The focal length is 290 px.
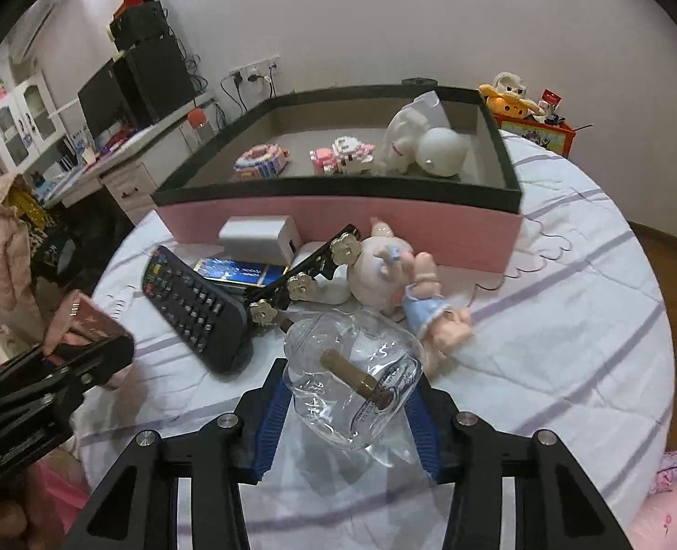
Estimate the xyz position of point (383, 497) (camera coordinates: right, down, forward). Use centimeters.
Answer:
(1.9, 9.5, 9.4)

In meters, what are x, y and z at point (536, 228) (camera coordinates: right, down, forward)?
(0.149, -0.038, 0.176)

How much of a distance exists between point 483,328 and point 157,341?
0.708ft

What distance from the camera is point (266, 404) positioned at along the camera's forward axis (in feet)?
0.275

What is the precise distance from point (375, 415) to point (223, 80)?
140.1cm

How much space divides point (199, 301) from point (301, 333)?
82mm

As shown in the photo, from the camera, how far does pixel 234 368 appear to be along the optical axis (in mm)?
152

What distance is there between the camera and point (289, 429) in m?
0.123

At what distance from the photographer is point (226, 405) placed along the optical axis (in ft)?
0.449

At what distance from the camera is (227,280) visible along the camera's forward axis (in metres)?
0.185

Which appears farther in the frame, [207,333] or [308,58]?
[308,58]

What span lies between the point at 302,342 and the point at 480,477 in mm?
87

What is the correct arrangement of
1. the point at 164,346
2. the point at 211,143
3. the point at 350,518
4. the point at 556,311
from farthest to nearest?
the point at 211,143 → the point at 164,346 → the point at 556,311 → the point at 350,518

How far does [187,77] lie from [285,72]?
45.0cm

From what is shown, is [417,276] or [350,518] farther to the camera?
[417,276]

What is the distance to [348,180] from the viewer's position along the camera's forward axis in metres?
0.150

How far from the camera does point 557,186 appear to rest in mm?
204

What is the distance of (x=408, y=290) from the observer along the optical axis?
0.442 ft

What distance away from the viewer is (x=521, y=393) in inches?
4.35

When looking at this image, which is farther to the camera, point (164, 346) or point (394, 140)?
point (394, 140)

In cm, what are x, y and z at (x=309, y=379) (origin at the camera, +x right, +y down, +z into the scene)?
(-1.1, 4.1, 10.7)

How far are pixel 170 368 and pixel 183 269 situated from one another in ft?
0.234

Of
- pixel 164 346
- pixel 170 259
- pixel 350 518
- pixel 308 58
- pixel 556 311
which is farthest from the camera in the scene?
pixel 308 58
